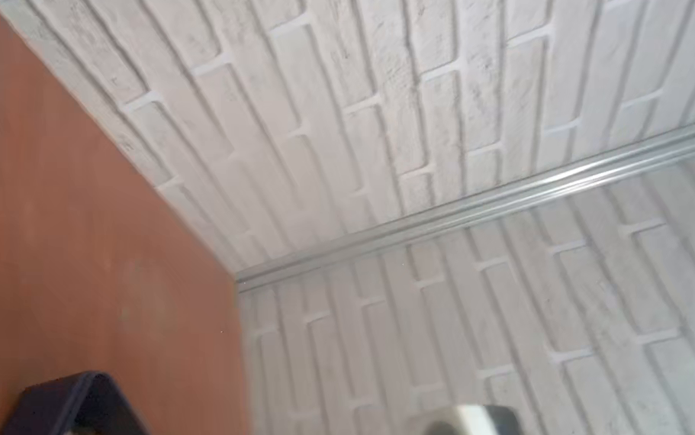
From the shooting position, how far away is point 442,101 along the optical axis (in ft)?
2.415

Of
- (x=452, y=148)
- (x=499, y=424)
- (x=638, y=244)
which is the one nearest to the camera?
(x=499, y=424)

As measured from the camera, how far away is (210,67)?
1.922 ft

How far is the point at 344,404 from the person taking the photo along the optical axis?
32.54 inches

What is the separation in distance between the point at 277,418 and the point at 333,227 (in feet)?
1.026

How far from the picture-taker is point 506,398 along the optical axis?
0.801 metres

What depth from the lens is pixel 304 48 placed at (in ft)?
1.993

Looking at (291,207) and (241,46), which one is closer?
(241,46)

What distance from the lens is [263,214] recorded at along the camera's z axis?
32.15 inches

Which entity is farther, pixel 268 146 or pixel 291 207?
pixel 291 207

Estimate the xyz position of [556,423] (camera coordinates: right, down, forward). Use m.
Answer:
(0.269, 0.266, 0.778)

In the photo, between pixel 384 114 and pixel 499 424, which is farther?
pixel 384 114

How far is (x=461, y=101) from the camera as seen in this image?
2.447 feet

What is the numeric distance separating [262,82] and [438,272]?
43.8cm

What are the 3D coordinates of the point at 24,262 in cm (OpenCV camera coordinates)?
(-24.9, 3.1, 34.8)

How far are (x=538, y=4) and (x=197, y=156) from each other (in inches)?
16.56

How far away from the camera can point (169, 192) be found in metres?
0.723

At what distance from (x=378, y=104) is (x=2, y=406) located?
55.2 centimetres

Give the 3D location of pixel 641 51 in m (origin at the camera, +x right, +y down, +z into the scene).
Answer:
(0.335, -0.182, 0.763)

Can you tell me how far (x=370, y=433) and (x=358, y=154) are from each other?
39.3cm

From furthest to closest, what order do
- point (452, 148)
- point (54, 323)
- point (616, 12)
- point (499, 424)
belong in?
point (452, 148) > point (616, 12) > point (54, 323) > point (499, 424)

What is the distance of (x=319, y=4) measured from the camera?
567mm

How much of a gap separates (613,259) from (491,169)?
0.204 metres
